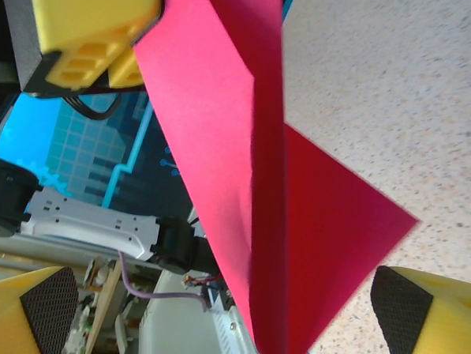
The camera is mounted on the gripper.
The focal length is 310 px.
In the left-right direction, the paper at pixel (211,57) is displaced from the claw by 0.4 cm left.
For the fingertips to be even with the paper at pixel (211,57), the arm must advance 1.8 cm.
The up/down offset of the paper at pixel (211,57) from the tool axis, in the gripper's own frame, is 6.2 cm up.
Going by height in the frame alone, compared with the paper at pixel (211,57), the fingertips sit lower.
